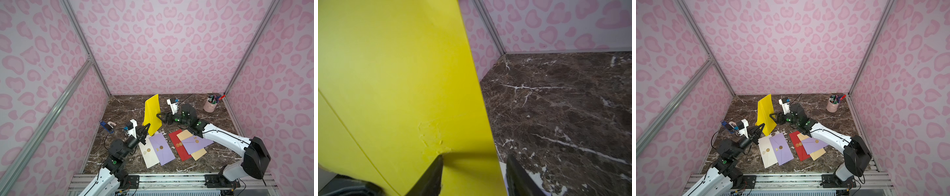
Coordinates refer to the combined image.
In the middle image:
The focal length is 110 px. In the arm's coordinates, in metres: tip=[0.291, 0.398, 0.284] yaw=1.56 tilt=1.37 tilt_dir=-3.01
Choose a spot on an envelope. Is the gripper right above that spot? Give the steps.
Envelope: at (394, 76)
Going straight down, the gripper lands at: (474, 160)
Error right in the picture ≈ -0.001 m
Error up in the picture ≈ 0.018 m
Picture right, in the arm's axes = (cos(yaw), sin(yaw)) = (cos(1.56), sin(1.56)) = (0.011, 1.000)
Picture up, in the arm's axes = (-sin(yaw), cos(yaw)) = (-1.000, 0.011)
Move = error right × picture right + error up × picture up = -0.001 × (0.011, 1.000) + 0.018 × (-1.000, 0.011) = (-0.018, -0.001) m
Goal = tip + move = (0.291, 0.398) + (-0.018, -0.001) = (0.273, 0.397) m
Distance to move = √((-0.018)² + (-0.001)²) = 0.018 m
Lined up (within 0.02 m)? 0.018 < 0.02, so yes
